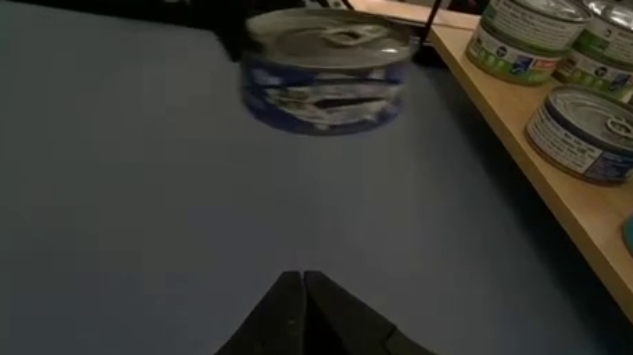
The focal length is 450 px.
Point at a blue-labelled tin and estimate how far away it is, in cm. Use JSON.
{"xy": [324, 74], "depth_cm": 18.7}
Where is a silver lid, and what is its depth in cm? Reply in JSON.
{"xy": [311, 38], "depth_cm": 21.0}
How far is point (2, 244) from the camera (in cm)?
25.1
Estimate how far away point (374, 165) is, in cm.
36.7
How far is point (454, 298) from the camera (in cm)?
28.6
